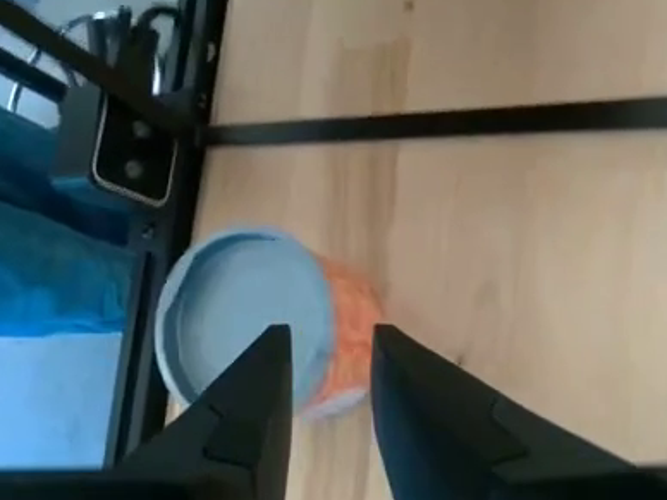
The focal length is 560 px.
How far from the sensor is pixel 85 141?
0.208m

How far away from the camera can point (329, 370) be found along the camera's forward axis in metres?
0.163

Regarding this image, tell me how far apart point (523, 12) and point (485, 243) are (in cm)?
8.8

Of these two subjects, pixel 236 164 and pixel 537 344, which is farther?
pixel 236 164

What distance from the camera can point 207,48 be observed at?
0.872 feet

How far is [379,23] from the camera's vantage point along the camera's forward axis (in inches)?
9.27

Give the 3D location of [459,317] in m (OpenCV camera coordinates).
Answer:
(0.044, 0.024, 0.200)

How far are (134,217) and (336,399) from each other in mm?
129

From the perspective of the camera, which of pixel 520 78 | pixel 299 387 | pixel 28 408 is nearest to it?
pixel 299 387

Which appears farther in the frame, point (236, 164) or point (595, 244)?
point (236, 164)

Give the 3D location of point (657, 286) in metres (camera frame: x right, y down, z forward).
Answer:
(0.100, 0.011, 0.180)

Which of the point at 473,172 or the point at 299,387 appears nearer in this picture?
the point at 299,387

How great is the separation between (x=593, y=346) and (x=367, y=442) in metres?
0.084

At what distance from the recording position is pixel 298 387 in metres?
0.162

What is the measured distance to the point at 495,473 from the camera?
0.063 meters

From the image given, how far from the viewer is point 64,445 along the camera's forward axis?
126.2 cm

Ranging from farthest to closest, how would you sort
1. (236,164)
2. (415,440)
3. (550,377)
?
(236,164) > (550,377) > (415,440)

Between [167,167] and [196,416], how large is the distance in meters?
0.192

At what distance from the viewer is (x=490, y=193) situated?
20.5 centimetres

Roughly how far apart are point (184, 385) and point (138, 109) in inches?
4.63

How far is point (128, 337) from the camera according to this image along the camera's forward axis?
250 millimetres

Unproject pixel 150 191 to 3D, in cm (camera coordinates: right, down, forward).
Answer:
(-7.8, -2.5, 23.2)

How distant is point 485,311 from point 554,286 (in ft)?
0.078
